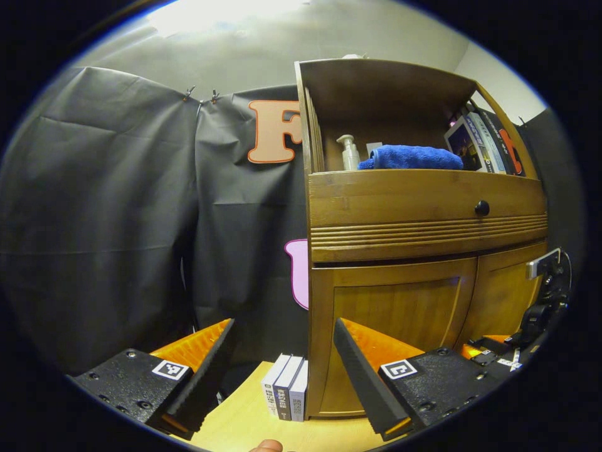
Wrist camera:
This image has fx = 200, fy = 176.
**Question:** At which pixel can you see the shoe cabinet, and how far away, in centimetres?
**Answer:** (425, 208), 24 centimetres

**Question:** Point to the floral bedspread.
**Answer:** This photo doesn't show any floral bedspread.

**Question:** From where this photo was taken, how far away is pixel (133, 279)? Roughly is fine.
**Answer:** 33 centimetres

